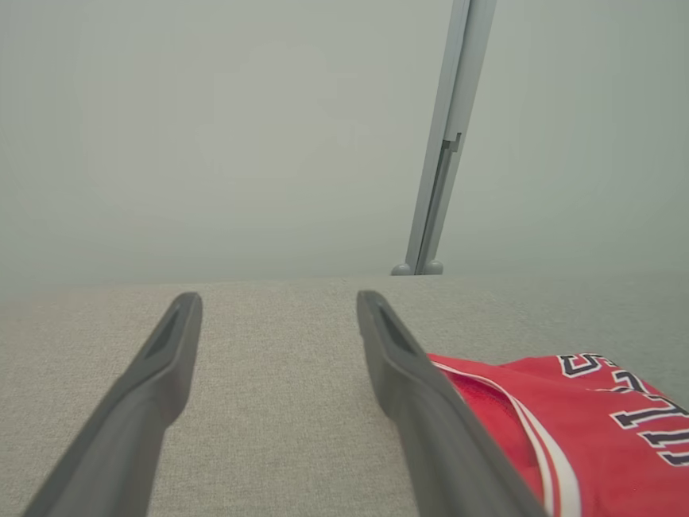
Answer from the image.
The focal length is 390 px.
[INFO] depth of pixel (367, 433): 27.5 cm
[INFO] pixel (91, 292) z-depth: 43.4 cm
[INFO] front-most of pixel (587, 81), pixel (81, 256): pixel (81, 256)
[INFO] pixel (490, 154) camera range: 79.0 cm
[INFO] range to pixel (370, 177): 74.1 cm
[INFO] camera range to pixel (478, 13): 67.4 cm
